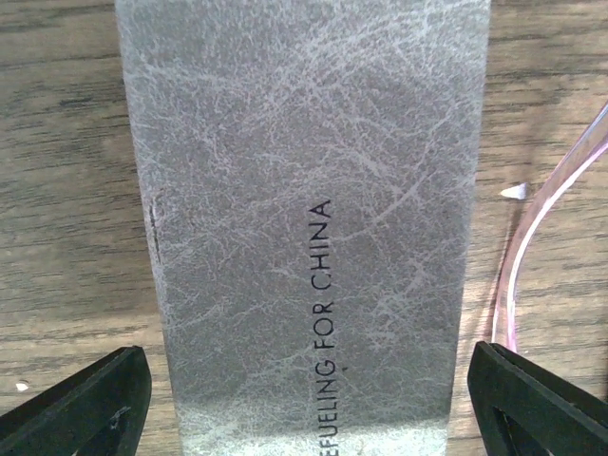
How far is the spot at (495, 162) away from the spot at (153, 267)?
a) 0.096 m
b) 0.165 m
a
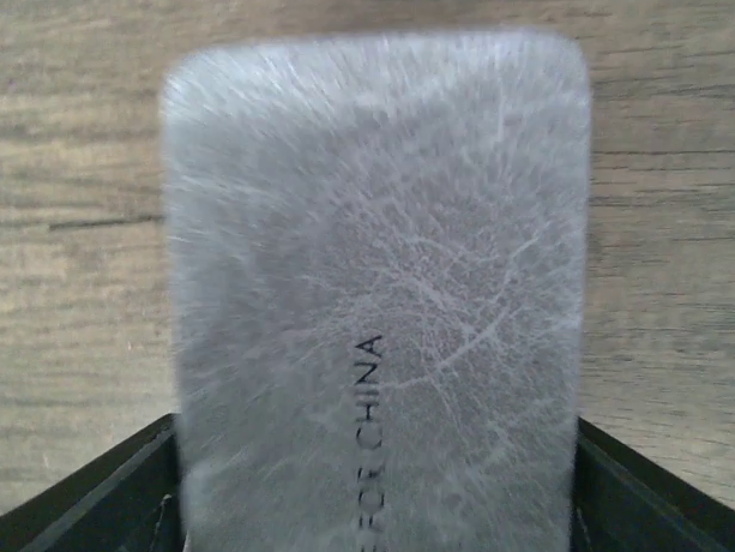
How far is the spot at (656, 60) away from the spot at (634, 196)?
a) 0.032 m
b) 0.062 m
a
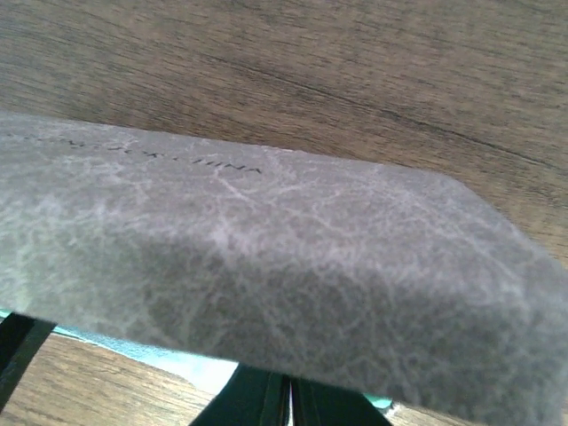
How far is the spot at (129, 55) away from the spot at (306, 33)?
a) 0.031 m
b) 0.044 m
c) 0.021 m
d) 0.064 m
d
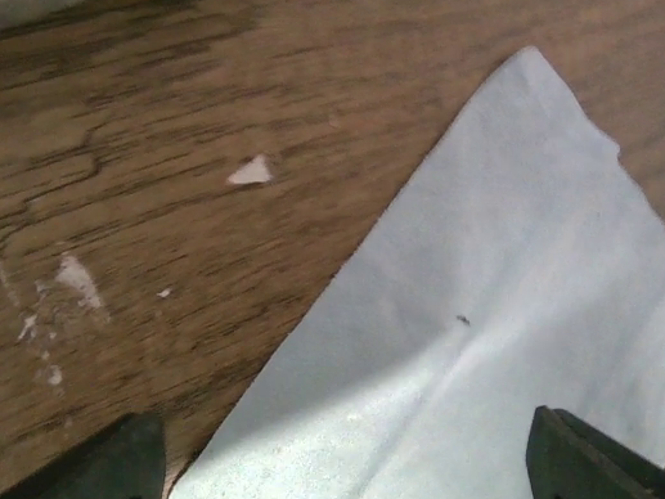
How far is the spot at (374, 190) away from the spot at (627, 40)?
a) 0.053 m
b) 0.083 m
b
